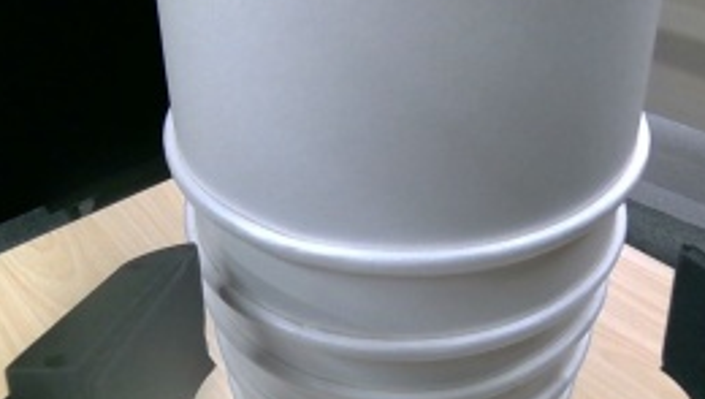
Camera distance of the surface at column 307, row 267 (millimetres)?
72 millimetres
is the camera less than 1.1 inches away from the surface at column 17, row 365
no
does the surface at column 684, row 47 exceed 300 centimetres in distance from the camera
no
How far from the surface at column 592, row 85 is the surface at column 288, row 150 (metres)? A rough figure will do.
0.03 metres
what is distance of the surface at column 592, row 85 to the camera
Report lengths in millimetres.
64 millimetres
